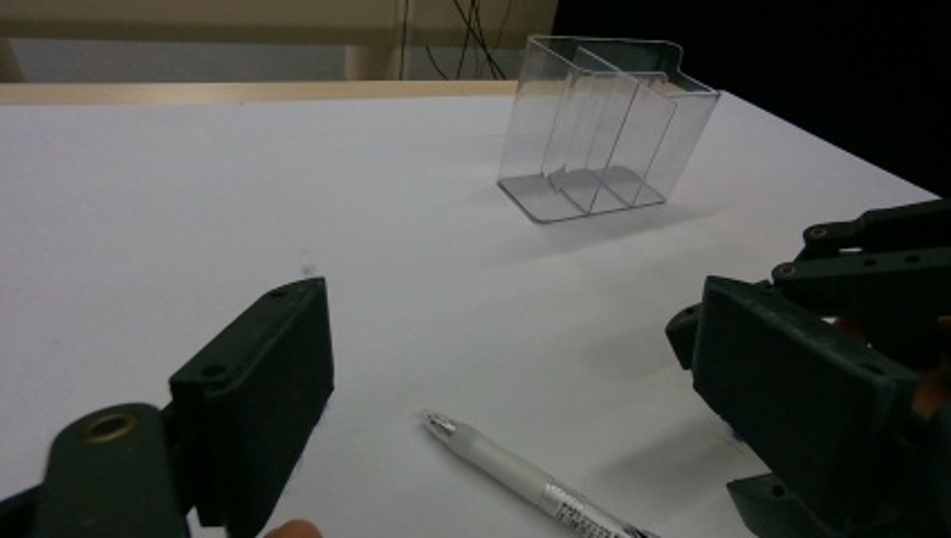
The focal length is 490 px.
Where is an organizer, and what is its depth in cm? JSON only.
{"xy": [608, 117], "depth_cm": 28.4}
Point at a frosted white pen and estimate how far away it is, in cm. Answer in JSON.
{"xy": [564, 503], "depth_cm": 17.3}
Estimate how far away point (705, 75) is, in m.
1.189
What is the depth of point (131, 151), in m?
0.305
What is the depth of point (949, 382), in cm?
15.0
